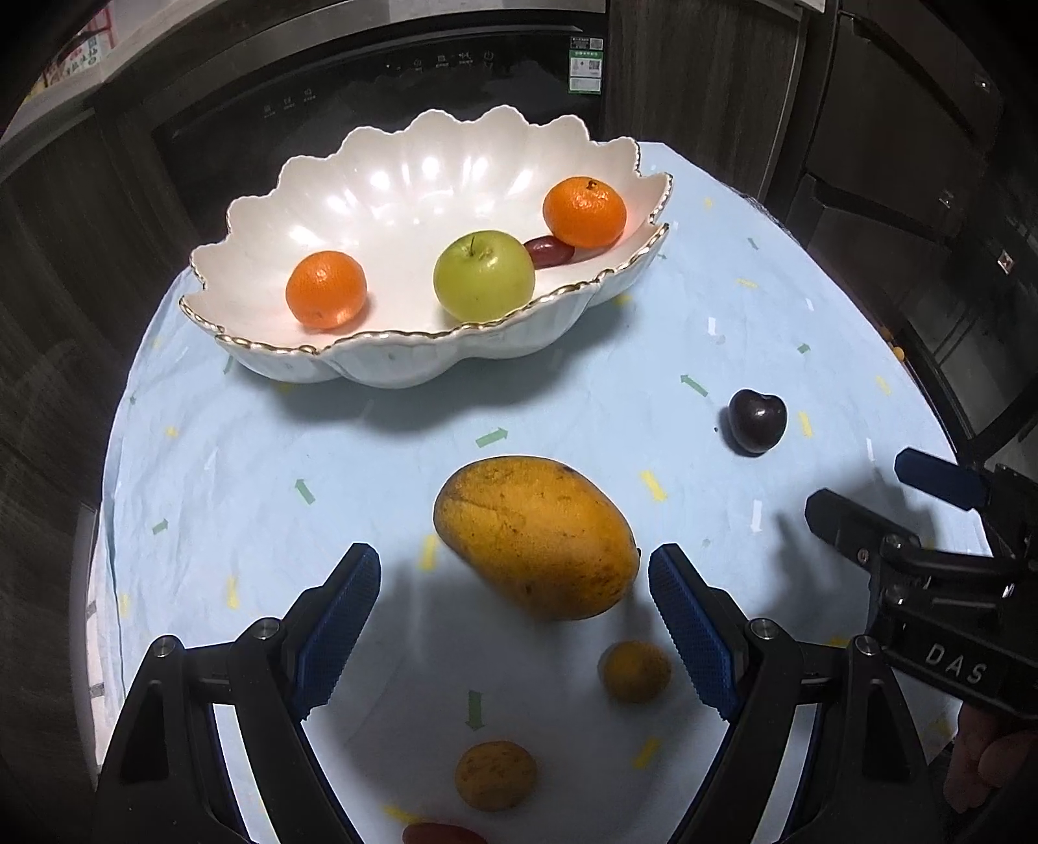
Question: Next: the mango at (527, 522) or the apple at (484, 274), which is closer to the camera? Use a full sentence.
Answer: Of the mango at (527, 522) and the apple at (484, 274), the shallower in depth is the mango.

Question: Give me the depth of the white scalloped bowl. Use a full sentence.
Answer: The camera is separated from the white scalloped bowl by 26.3 cm.

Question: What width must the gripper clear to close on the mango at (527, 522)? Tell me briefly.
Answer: The breadth of the mango at (527, 522) is about 4.7 cm.

